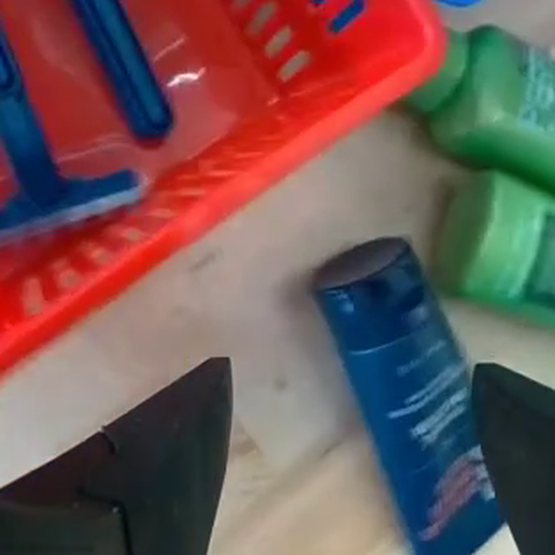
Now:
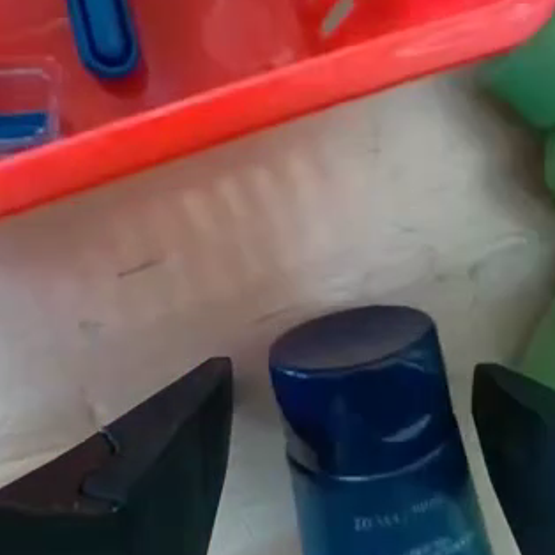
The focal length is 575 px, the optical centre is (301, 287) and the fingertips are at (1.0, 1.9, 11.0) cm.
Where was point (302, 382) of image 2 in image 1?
[338, 288]
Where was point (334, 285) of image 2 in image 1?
[322, 236]
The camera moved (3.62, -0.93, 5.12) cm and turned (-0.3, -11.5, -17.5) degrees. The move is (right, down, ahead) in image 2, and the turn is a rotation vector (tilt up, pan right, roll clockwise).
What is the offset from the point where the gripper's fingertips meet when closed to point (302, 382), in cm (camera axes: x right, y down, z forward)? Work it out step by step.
Same point in image 1: (338, 288)
Lens distortion: small
With the camera's turn undone = (338, 288) rotated by (0.3, 11.5, 17.5) degrees = (454, 314)
Disparity in x = 454 − 302 = 152 px
Pixels from centre = 454 − 301 = 153 px
Depth = (focal length × move right − pixels from centre × move ahead) / disparity = (575 × 3.62 − 153 × 5.12) / 152 = (2081.5 − 783.36) / 152 = 1298.14 / 152 = 8.5 cm
Right of the camera = (x − centre x) × depth / focal length = (302 − 301) × 8.5 / 575 = 0.0 cm
Down from the camera = (y − centre y) × depth / focal length = (382 − 287) × 8.5 / 575 = 1.4 cm
From the fingertips = (right, down, depth) − fingertips = (0.0, 1.4, 8.5) − (1.0, 1.9, 11.0) = (-1.0, -0.5, -2.5) cm
Between the fingers? maybe
